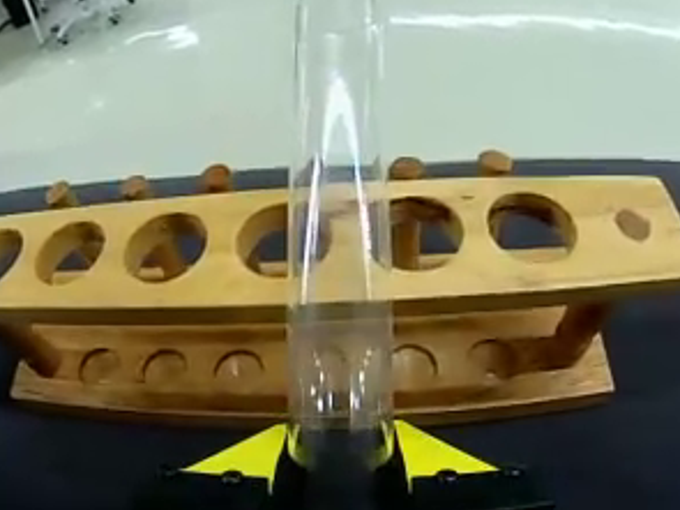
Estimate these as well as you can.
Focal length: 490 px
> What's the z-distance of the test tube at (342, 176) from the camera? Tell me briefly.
I'd estimate 98 millimetres.
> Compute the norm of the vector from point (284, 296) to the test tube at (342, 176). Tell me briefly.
It comes to 27 millimetres.
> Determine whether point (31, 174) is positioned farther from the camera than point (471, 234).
yes
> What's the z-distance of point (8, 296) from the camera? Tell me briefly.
I'd say 109 millimetres.
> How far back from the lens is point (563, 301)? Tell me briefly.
Estimated at 103 millimetres.
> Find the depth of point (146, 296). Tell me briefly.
Its depth is about 106 millimetres.
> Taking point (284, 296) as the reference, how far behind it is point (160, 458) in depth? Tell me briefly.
Point (160, 458) is farther by 62 millimetres.
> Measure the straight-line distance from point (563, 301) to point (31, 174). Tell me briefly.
Just about 1942 millimetres.
